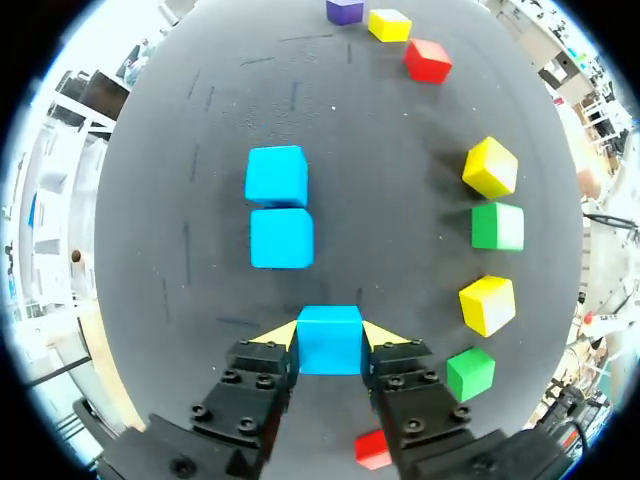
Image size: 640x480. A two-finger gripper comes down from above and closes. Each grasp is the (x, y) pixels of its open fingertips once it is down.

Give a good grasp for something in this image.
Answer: [[248, 239], [331, 239]]

